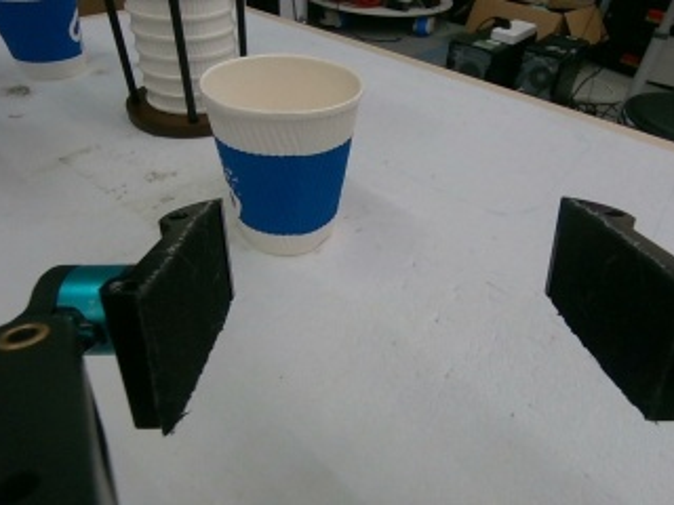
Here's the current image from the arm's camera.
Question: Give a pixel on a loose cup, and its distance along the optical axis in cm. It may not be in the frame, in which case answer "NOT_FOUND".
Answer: (283, 152), 22 centimetres

